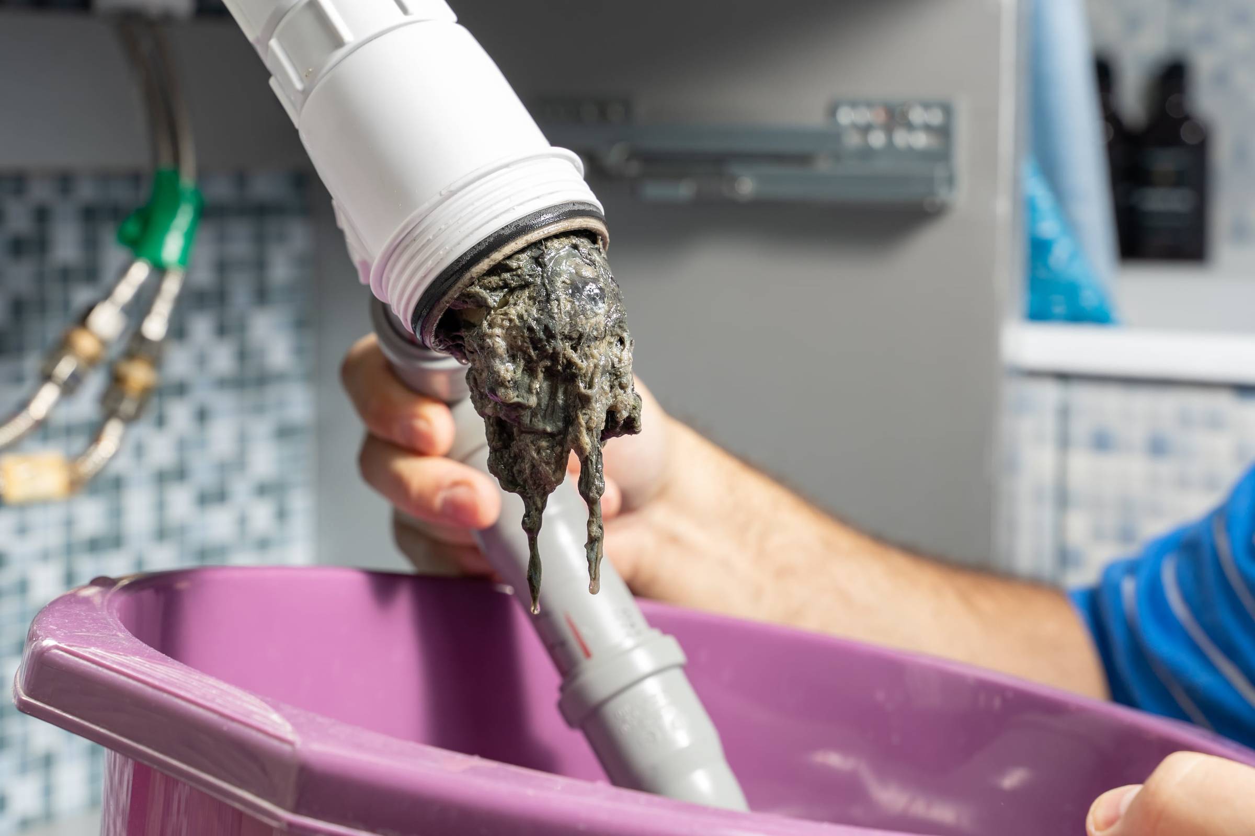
Prompt: Compared to 3 inches, is the gray pvc drain pipe wider? Return a boolean.
Response: false

Prompt: Estimate the true distance between the gray pvc drain pipe near column 585, row 624 and the black rubber gasket near column 491, row 248.
Response: 7.4 inches

Prompt: If you measured from the camera, would the black rubber gasket or the gray pvc drain pipe be closer?
Response: the black rubber gasket

Prompt: What is the longest measurement of the black rubber gasket?
Response: 2.6 inches

